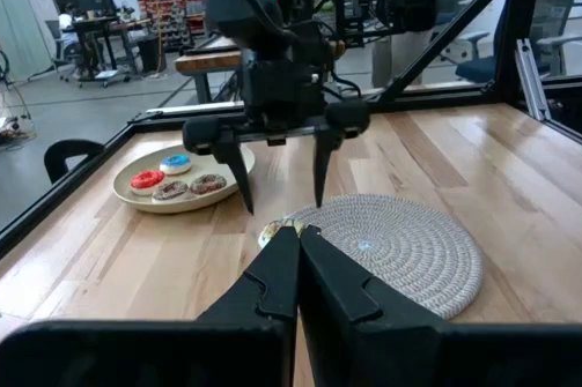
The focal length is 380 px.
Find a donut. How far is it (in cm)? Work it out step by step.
Position in the image: (207, 184)
Edges: (190, 188), (224, 178)
Size in the image = √((224 − 190)² + (188 − 178)²) = 35 px
Real size ≈ 4.8 cm
Depth = focal length × real size ÷ size in the image = 380 × 4.8 ÷ 35 = 52.1 cm
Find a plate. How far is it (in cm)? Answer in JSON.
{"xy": [189, 201], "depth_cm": 45.5}
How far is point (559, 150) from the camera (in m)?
0.519
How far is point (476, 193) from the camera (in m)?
0.446
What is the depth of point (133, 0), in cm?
491.1
